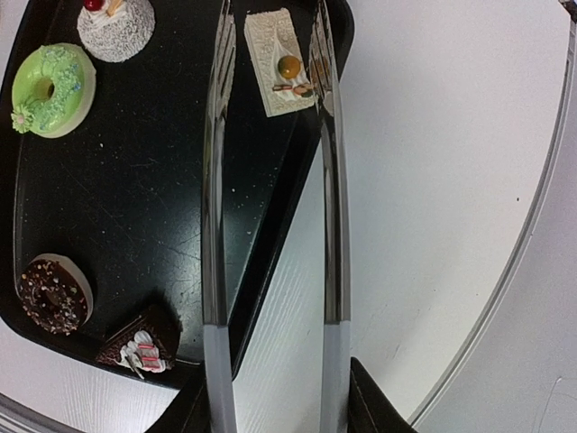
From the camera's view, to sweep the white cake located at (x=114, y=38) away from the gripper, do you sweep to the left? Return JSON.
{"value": "yes"}

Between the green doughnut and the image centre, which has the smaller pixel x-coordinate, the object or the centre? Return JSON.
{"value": "the object"}

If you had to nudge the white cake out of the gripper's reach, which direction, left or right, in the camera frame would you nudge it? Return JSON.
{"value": "left"}

